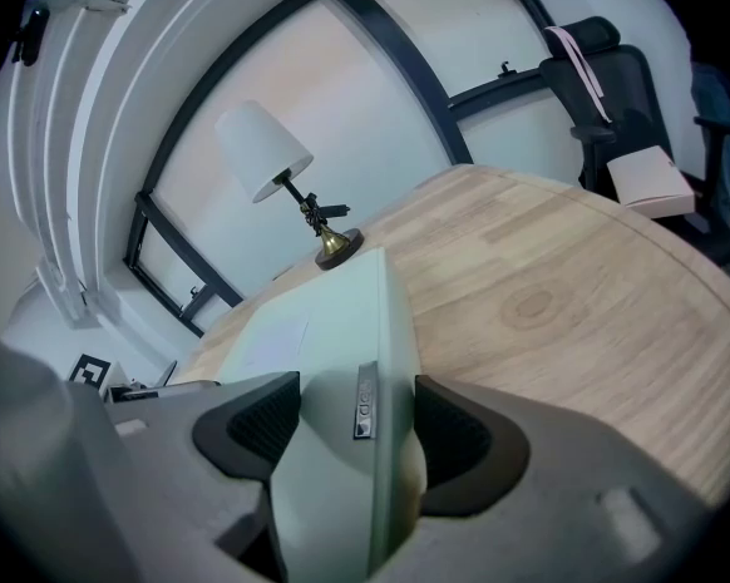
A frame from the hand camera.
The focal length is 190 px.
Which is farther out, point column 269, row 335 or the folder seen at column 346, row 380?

It would be point column 269, row 335.

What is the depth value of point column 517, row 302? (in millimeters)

It's about 124 mm away.

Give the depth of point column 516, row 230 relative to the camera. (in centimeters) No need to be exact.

I'd say 17 cm.

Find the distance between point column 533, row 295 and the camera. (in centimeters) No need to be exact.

Maybe 12 cm.

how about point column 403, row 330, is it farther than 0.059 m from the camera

Yep.

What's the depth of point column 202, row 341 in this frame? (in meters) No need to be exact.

The camera is 0.72 m from point column 202, row 341.

